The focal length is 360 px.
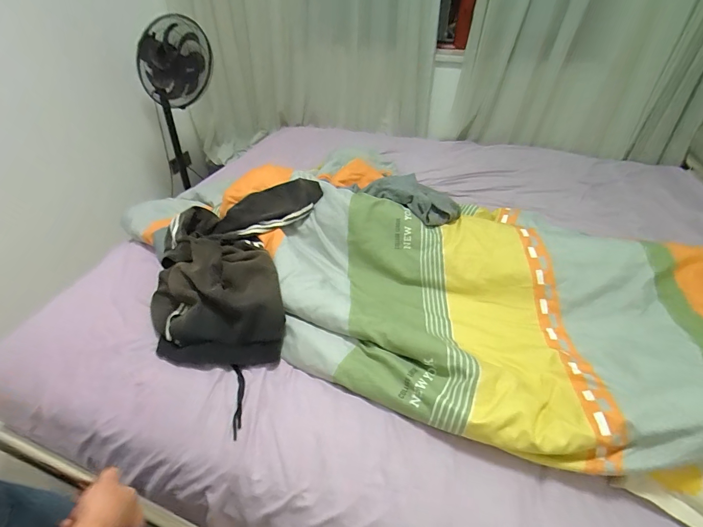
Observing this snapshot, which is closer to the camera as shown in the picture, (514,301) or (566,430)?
(566,430)

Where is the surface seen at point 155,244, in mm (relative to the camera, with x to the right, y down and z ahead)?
(-582, -55, 1081)

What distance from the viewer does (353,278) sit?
1.003 meters

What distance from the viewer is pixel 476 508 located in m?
0.623

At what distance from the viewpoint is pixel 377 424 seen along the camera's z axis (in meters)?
0.720

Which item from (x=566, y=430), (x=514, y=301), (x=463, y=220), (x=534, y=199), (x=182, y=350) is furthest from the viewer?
(x=534, y=199)

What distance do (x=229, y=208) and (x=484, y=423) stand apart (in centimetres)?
85.3

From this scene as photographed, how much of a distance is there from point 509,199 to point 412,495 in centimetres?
116.3

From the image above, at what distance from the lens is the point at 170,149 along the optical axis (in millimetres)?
1687

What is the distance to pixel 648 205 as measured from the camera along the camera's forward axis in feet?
4.495

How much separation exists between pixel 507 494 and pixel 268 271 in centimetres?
66.3

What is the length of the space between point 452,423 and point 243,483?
39.6 cm

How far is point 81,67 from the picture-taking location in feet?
4.841

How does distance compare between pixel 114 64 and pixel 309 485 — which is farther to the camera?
pixel 114 64

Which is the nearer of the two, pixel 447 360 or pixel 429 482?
pixel 429 482

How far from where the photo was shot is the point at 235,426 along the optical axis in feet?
2.371

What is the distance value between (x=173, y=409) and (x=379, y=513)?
0.454 m

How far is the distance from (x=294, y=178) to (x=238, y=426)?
69.0 centimetres

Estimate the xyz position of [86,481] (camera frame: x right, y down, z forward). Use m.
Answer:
(-0.325, 0.267, 0.446)

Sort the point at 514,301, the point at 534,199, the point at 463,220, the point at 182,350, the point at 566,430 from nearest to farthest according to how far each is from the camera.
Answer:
1. the point at 566,430
2. the point at 182,350
3. the point at 514,301
4. the point at 463,220
5. the point at 534,199

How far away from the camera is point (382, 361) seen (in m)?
0.763

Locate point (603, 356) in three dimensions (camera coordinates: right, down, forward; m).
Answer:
(0.533, 0.197, 0.771)

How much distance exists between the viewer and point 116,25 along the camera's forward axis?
1.425m
